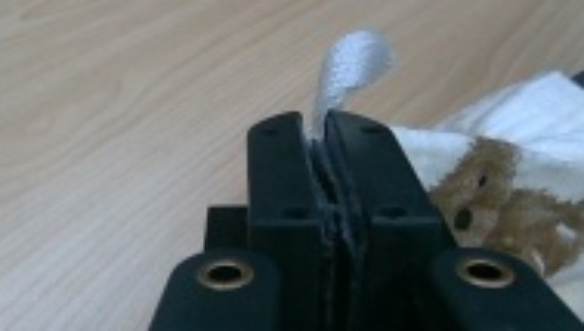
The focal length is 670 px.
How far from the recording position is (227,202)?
26.4 cm

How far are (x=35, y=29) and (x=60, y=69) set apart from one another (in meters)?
0.031

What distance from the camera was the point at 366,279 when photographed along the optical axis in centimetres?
8.6

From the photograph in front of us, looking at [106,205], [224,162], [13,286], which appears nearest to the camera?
[13,286]

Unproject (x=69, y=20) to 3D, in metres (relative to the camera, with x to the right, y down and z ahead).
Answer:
(-0.107, -0.069, 0.318)

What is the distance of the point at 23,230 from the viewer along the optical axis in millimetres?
236

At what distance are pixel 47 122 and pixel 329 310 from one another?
21.2cm

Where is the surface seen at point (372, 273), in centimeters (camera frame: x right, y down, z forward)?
(1.0, 1.4, 8.6)

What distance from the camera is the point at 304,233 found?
86 millimetres

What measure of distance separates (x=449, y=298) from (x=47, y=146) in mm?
224

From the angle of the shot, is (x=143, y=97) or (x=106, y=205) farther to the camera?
(x=143, y=97)

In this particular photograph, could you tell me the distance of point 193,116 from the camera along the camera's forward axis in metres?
0.292

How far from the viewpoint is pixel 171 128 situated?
0.932 ft

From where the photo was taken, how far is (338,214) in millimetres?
97

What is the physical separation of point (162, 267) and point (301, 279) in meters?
0.160

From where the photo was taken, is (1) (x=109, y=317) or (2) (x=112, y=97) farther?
(2) (x=112, y=97)

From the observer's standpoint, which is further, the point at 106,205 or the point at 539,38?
the point at 539,38

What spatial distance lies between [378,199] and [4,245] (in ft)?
0.593

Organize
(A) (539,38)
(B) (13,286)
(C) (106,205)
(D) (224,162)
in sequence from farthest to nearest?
1. (A) (539,38)
2. (D) (224,162)
3. (C) (106,205)
4. (B) (13,286)

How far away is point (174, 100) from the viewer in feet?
0.971

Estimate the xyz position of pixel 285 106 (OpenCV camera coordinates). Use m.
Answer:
(-0.003, -0.027, 0.309)

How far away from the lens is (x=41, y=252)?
232mm

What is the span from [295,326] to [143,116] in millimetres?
214
